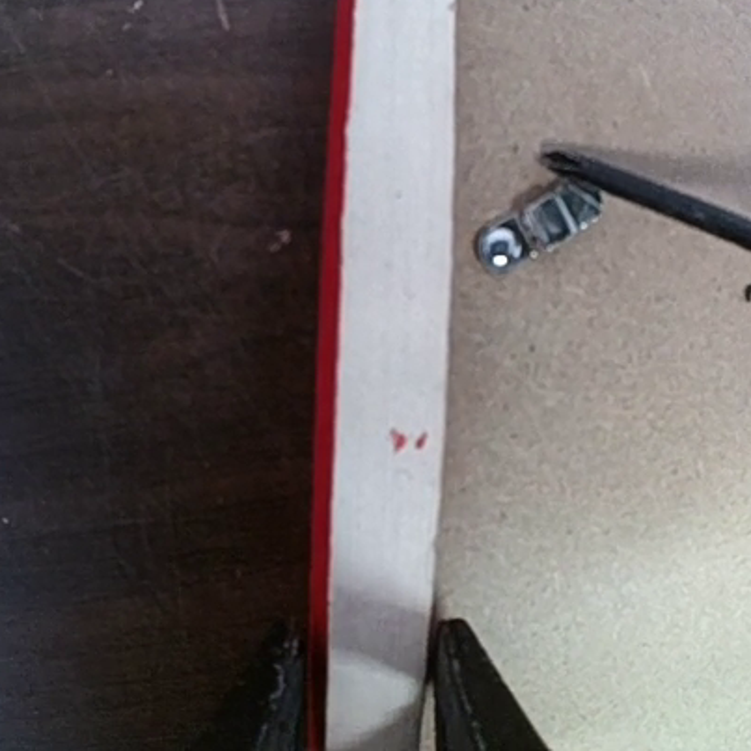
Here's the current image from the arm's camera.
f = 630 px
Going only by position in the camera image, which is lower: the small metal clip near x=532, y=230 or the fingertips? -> The fingertips
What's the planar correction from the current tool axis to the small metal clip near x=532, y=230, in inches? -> Right 1.0 inches, then up 2.4 inches
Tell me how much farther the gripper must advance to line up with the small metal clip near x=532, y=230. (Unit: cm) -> About 2.9 centimeters
